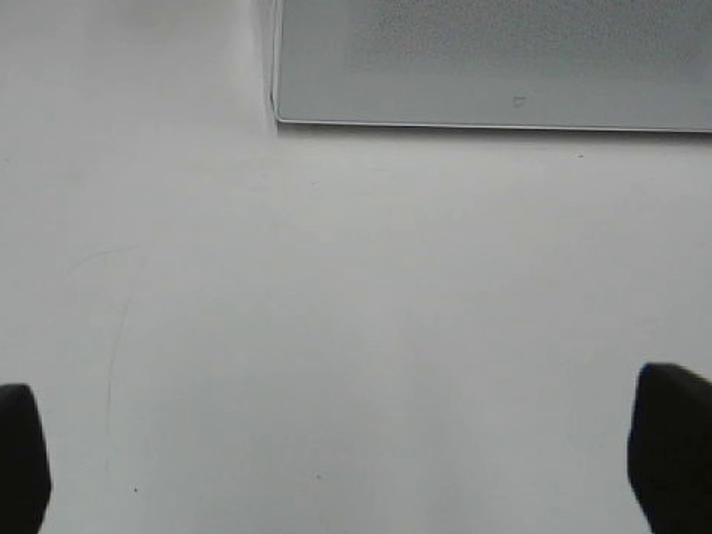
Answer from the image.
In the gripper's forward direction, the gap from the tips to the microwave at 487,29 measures 38.3 cm.
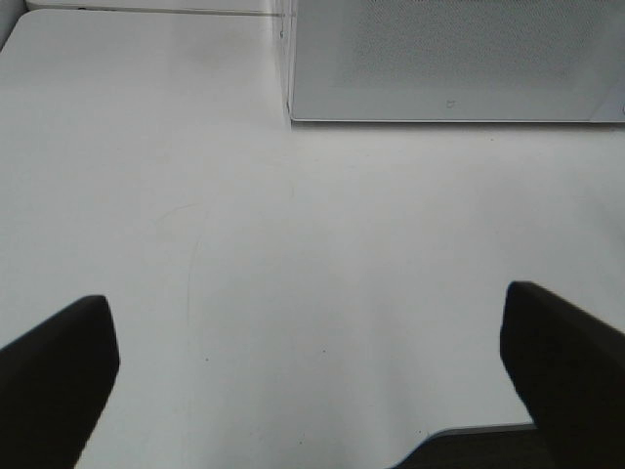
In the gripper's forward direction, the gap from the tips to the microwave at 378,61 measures 39.5 cm.
